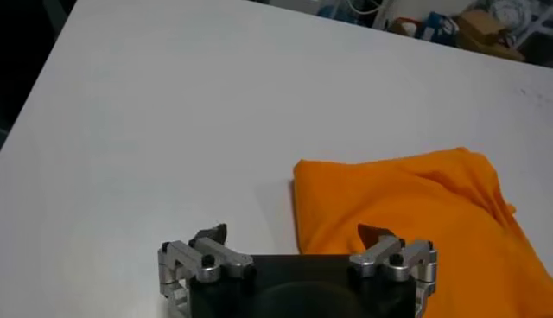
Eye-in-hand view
how far the shirt located at (415,216) from the surface at (242,236)
Give it in centimeters. Return JSON. Answer: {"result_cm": 16.7}
How far off is the shirt located at (415,216) from whoever took this picture in centimeters? Return JSON. Answer: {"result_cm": 27.2}
Which has the lower depth value, the surface at (128,75) or the surface at (520,200)? Return JSON. Answer: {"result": "surface at (128,75)"}
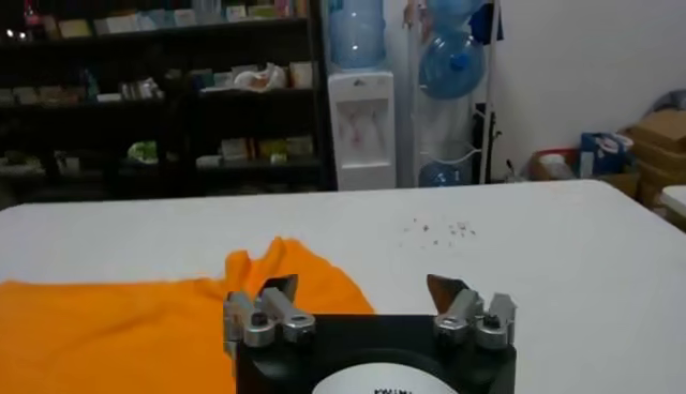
how far the shirt located at (139,315) from the surface at (556,285)
Give it in centimeters. Return JSON. Answer: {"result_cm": 48.1}
How far off is the surface at (556,285) from whoever took this picture in centimeters? Return JSON. Answer: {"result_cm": 39.6}
Which has the lower depth value, the shirt located at (139,315) or the surface at (293,36)? Return JSON. Answer: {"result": "shirt located at (139,315)"}
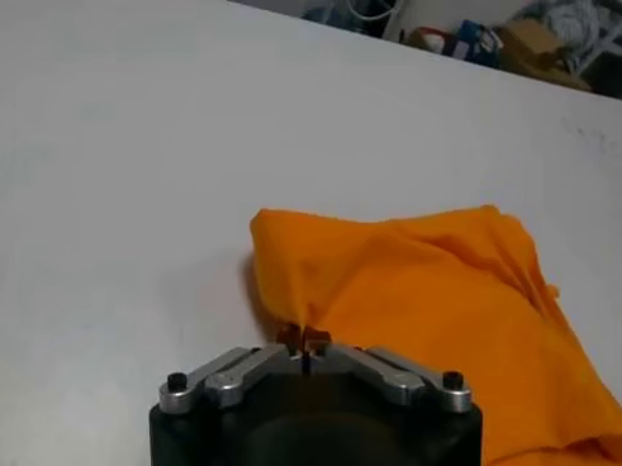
how far the surface at (112,72) from the shirt located at (442,304)
Give it in centimeters. Return JSON. Answer: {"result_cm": 32.0}
How far off is the surface at (347,28) from whoever took this picture in centimeters? Return JSON. Answer: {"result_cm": 182.5}
Which has the lower depth value, the shirt located at (442,304) or the surface at (460,182)? Return JSON. Answer: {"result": "shirt located at (442,304)"}
